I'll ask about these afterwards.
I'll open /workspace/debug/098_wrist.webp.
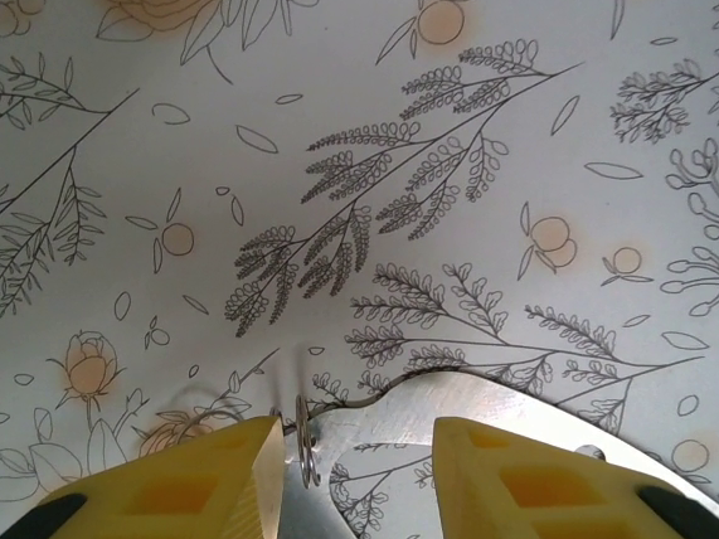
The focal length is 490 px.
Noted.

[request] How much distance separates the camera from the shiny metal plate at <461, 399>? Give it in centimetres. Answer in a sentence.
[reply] The distance from the camera to the shiny metal plate at <461, 399> is 13.3 centimeters.
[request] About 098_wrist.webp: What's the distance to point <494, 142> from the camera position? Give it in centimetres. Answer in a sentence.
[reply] The distance between the lens and point <494, 142> is 12.4 centimeters.
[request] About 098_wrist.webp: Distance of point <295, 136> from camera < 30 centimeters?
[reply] Yes
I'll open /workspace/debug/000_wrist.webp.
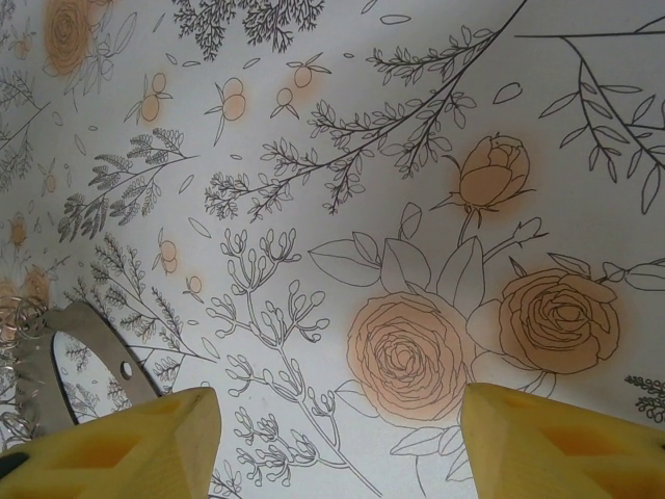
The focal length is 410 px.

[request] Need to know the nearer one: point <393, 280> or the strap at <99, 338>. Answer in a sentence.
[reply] In the depth comparison of point <393, 280> and the strap at <99, 338>, the closer one is point <393, 280>.
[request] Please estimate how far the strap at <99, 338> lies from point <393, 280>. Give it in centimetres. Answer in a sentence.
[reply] The real-world distance between the strap at <99, 338> and point <393, 280> is approximately 15.9 centimeters.
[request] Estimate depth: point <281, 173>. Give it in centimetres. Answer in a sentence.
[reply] From the viewpoint of this photo, point <281, 173> is 13.7 centimeters away.
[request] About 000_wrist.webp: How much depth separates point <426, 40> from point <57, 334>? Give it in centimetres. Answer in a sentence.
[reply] Along the optical axis, point <57, 334> lies beyond point <426, 40> by 11.1 centimeters.
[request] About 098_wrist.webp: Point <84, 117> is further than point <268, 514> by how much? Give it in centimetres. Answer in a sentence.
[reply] The depth gap between point <268, 514> and the farther point <84, 117> is 5.0 centimeters.
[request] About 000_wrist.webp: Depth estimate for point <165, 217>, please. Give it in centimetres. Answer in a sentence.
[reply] The photo places point <165, 217> at a depth of 16.8 centimeters.
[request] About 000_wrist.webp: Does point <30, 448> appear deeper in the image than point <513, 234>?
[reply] No
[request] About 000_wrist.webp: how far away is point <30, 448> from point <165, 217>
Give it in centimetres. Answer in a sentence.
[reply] The distance separating point <165, 217> and point <30, 448> is roughly 11.4 centimeters.
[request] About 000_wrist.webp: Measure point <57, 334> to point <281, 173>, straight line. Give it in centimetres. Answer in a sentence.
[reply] The estimated distance from point <281, 173> to point <57, 334> is 17.4 centimeters.
